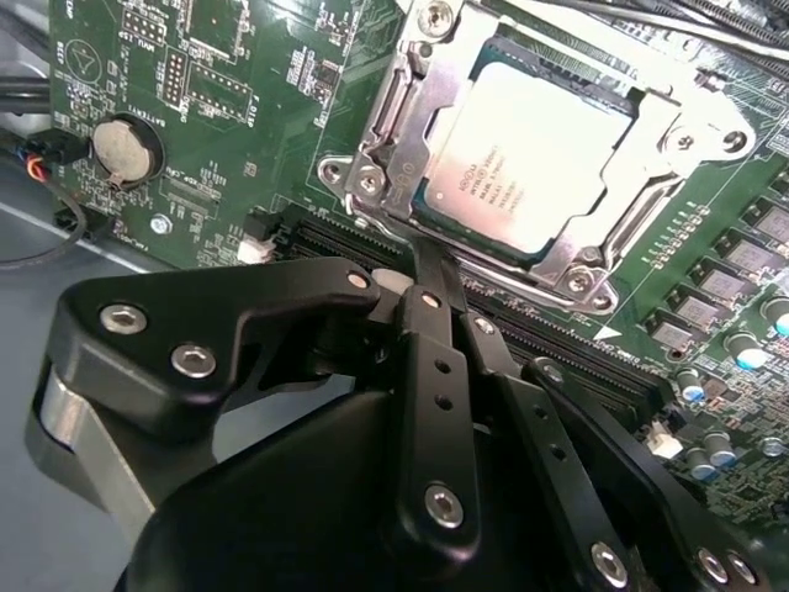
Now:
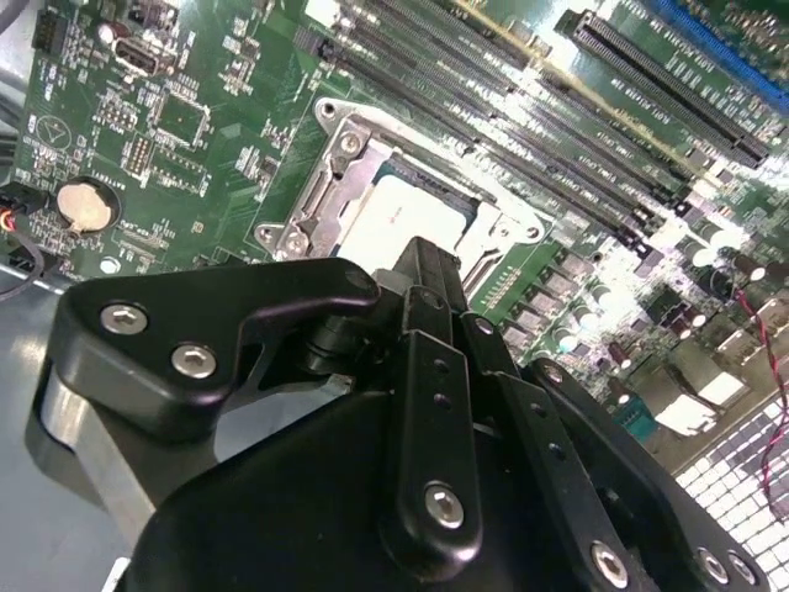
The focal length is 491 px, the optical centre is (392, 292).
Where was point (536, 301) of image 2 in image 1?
[738, 255]
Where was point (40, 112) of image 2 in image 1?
[65, 37]
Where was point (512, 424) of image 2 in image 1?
on the gripper
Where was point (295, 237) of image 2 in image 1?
[368, 172]
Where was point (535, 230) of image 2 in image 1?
[740, 136]
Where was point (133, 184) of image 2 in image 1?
[173, 118]
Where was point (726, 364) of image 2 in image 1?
out of view
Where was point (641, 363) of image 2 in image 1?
out of view
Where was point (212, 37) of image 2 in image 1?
out of view
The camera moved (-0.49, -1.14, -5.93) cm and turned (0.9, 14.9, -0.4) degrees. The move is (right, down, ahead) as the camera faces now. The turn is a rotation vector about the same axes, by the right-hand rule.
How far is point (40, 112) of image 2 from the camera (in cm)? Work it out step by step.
In image 1: (65, 37)
Lens distortion: small
Corrected for the turn = (65, 37) rotated by (-0.9, -14.9, 0.4) degrees = (-157, -20)
Shift in x = -157 − 40 = -197 px
Pixels from centre = -157 − 392 = -549 px
Depth = (focal length × move right − pixels from centre × move ahead) / shift = (491 × (-0.49) − (-549) × (-5.93)) / (-197) = (-240.59 − 3255.57) / (-197) = -3496.16 / (-197) = 17.7 cm
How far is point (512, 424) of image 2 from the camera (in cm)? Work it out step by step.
In image 1: it moves with the camera, so can't triangulate
Depth ≈ 9.2 cm
